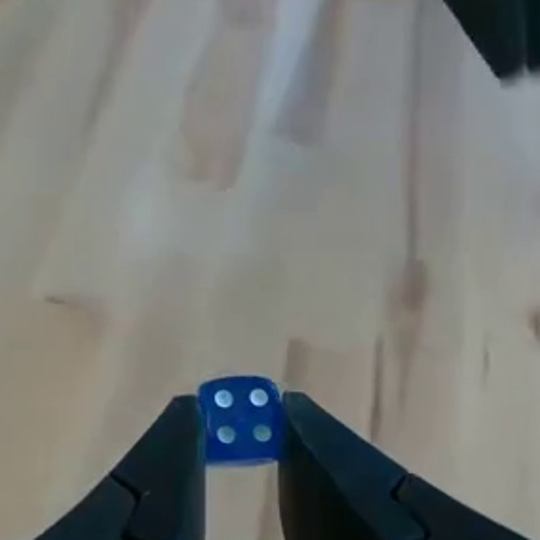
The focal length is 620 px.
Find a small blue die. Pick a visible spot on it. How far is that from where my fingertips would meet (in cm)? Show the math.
Where the fingertips would meet: pixel (253, 432), depth ≈ 10.9 cm
Small blue die: pixel (238, 423), depth ≈ 10.4 cm
Ahead = object depth - fingertip depth = 10.4 - 10.9 = -0.5 cm
Right of the fingertips ≈ -0.3 cm
Down from the fingertips ≈ -0.2 cm
Straight-line distance = √(ahead² + right² + down²) = √((-0.5)² + (-0.3)² + (-0.2)²) = 0.6 cm
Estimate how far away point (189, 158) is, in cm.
35.3
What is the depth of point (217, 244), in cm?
32.8
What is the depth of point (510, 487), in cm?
28.2
